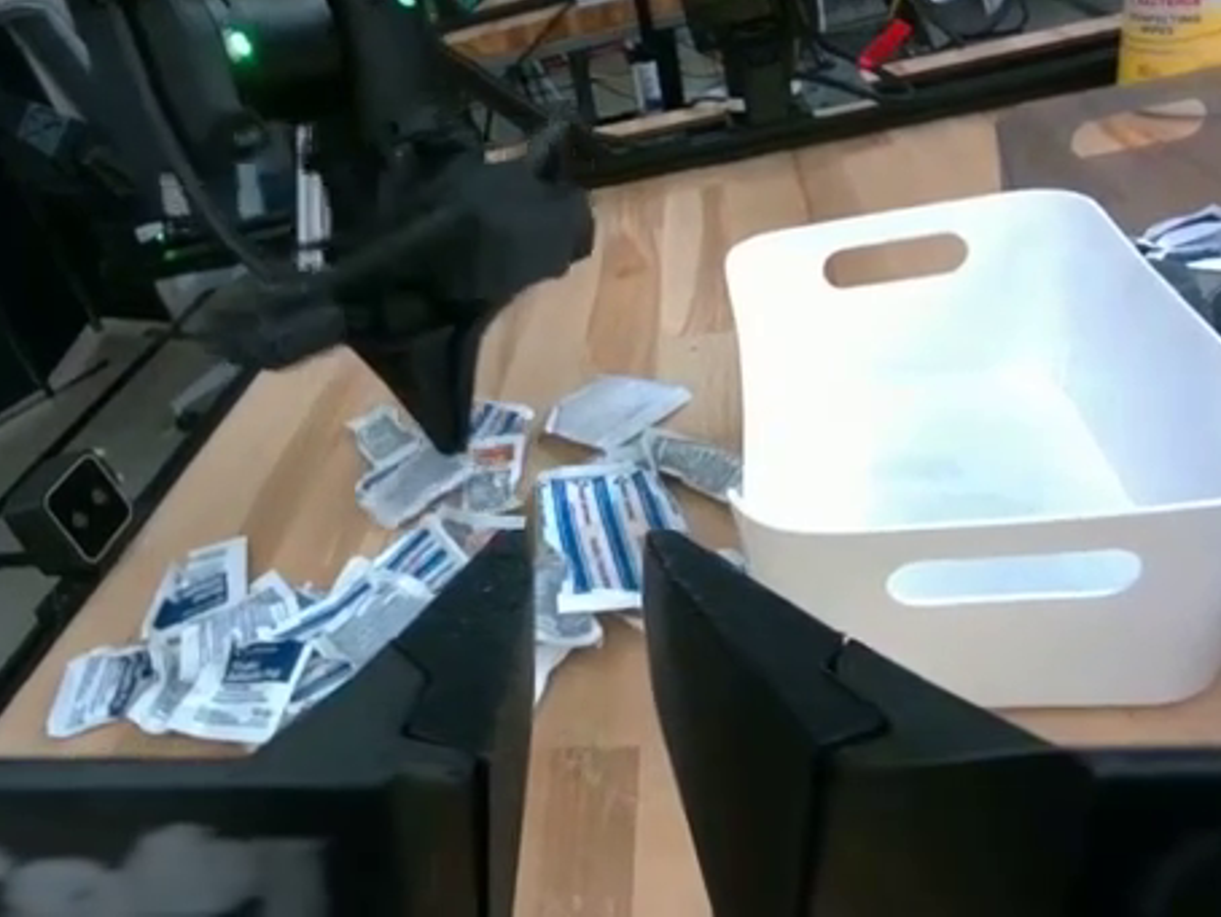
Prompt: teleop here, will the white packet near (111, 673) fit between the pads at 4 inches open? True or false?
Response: True.

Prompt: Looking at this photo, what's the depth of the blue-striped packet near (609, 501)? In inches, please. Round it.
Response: 14 inches.

